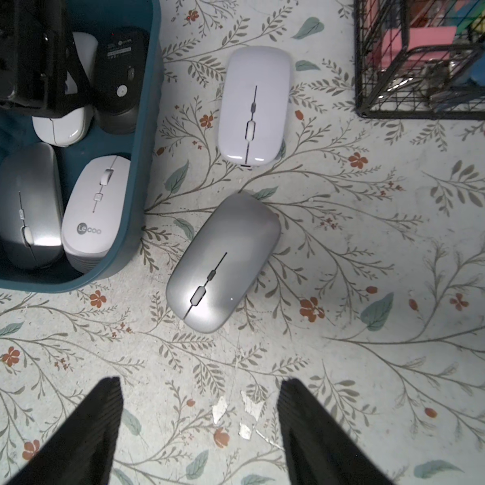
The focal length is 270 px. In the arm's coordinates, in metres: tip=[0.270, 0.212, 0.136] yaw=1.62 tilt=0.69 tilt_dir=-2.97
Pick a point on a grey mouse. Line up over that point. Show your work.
Grey mouse: at (231, 246)
Going straight down, the gripper lands at: (222, 343)
Error right in the picture ≈ 0.008 m
Error up in the picture ≈ 0.070 m
Picture right, in the arm's axes = (cos(yaw), sin(yaw)) = (cos(1.62), sin(1.62)) = (-0.049, 0.999)
Picture up, in the arm's axes = (-sin(yaw), cos(yaw)) = (-0.999, -0.049)
Move = error right × picture right + error up × picture up = 0.008 × (-0.049, 0.999) + 0.070 × (-0.999, -0.049) = (-0.070, 0.005) m
Goal = tip + move = (0.270, 0.212) + (-0.070, 0.005) = (0.200, 0.217) m
Length of the move = √((-0.070)² + 0.005²) = 0.070 m
Already lined up (within 0.02 m)? 0.070 ≥ 0.02, so no
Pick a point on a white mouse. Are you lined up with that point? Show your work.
White mouse: at (94, 207)
Going straight down, the gripper lands at: (222, 343)
Error right in the picture ≈ -0.101 m
Error up in the picture ≈ 0.099 m
Picture right, in the arm's axes = (cos(yaw), sin(yaw)) = (cos(1.62), sin(1.62)) = (-0.049, 0.999)
Picture up, in the arm's axes = (-sin(yaw), cos(yaw)) = (-0.999, -0.049)
Move = error right × picture right + error up × picture up = -0.101 × (-0.049, 0.999) + 0.099 × (-0.999, -0.049) = (-0.094, -0.106) m
Goal = tip + move = (0.270, 0.212) + (-0.094, -0.106) = (0.176, 0.106) m
Length of the move = √((-0.094)² + (-0.106)²) = 0.142 m
Lined up (within 0.02 m)? 0.142 ≥ 0.02, so no
